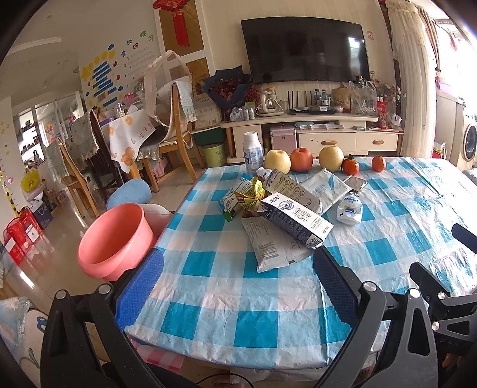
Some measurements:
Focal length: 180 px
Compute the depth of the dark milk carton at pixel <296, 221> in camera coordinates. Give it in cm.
The depth is 28.7 cm.
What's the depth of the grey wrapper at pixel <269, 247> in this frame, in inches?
Its depth is about 11.4 in.
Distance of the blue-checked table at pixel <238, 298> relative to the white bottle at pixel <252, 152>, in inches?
Roughly 15.1 in in a straight line.
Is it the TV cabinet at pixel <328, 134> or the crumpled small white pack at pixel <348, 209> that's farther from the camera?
I think the TV cabinet.
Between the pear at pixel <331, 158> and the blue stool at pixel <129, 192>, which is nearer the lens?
It's the pear.
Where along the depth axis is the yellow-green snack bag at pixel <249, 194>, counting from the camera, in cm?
Around 36.6 cm.
